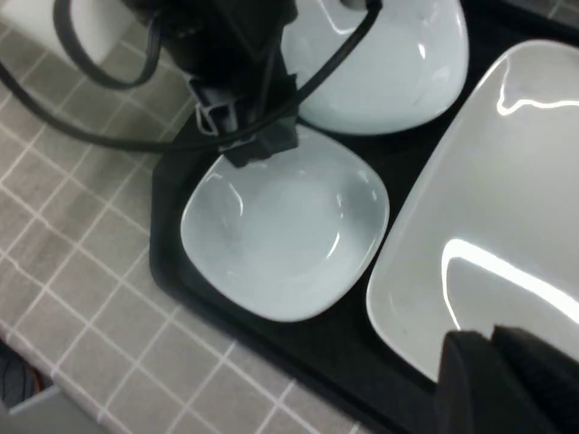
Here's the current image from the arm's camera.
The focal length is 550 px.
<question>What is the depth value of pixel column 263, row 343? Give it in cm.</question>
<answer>Pixel column 263, row 343 sits about 36.4cm away.</answer>
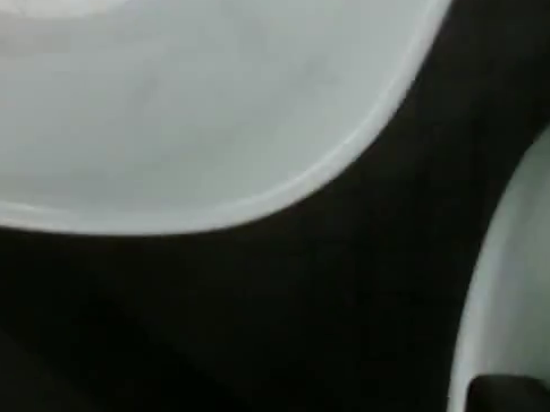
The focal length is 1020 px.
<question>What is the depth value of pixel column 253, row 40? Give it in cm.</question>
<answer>Pixel column 253, row 40 sits about 15.3cm away.</answer>
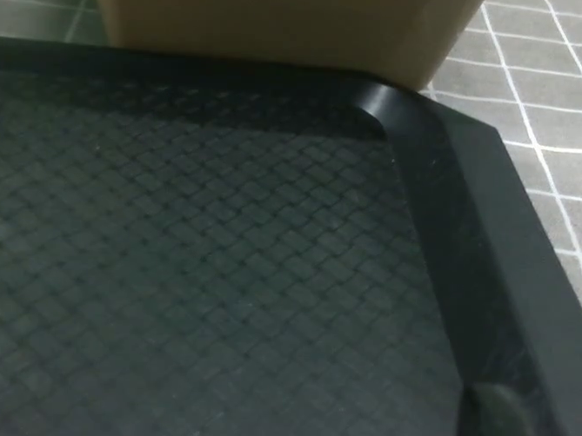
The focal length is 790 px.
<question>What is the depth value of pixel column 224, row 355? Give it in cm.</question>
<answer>Pixel column 224, row 355 sits about 25.7cm away.</answer>
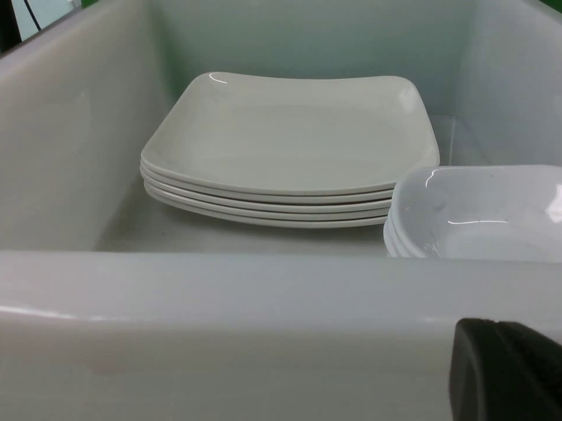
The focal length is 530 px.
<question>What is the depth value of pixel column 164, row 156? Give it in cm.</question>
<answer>Pixel column 164, row 156 sits about 42.0cm away.</answer>
